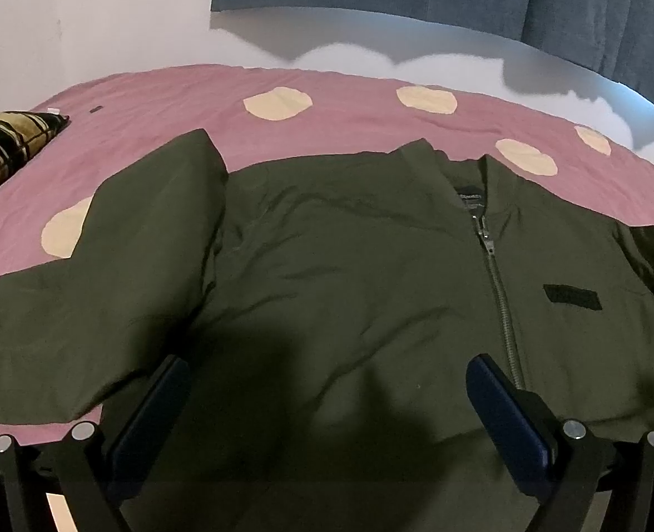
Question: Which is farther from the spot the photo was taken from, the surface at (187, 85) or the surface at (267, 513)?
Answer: the surface at (187, 85)

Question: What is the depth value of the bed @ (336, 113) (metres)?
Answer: 0.460 m

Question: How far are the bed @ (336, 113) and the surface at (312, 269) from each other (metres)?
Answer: 0.301 m

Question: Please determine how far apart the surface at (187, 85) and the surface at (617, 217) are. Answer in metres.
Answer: 0.750 m

